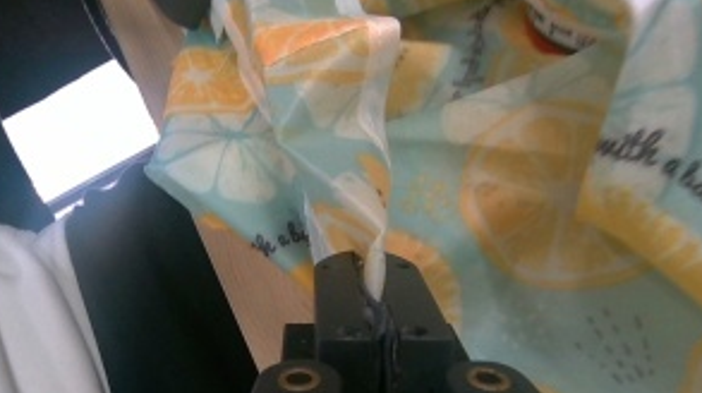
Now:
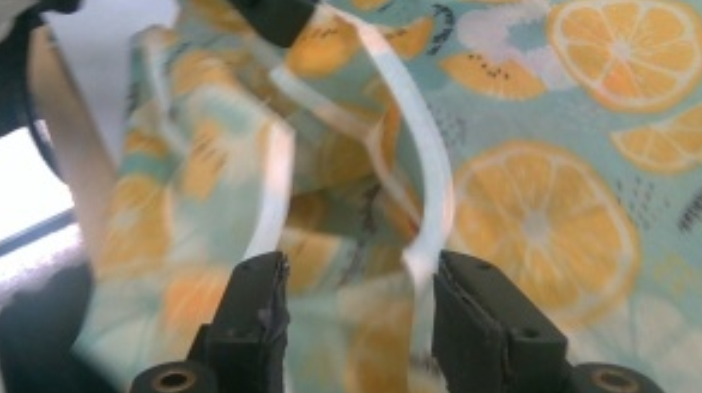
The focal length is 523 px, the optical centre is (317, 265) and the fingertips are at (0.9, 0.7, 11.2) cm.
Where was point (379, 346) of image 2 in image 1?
[499, 167]
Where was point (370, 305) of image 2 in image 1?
[483, 122]
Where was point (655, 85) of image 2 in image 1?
out of view
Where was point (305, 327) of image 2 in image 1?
[406, 154]
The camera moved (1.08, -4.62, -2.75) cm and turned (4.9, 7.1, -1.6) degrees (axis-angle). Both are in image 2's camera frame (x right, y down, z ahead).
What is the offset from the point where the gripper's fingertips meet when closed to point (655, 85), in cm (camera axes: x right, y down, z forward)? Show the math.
In image 1: out of view, so can't triangulate
Depth ≈ 16.7 cm
Right of the camera = (x − centre x) × depth / focal length = (655 − 317) × 16.7 / 523 = 10.8 cm
Down from the camera = (y − centre y) × depth / focal length = (85 − 265) × 16.7 / 523 = -5.7 cm
Offset = (right, down, depth) − fingertips = (10.8, -5.7, 16.7) − (0.9, 0.7, 11.2) = (9.9, -6.4, 5.5) cm
Between the fingers? no
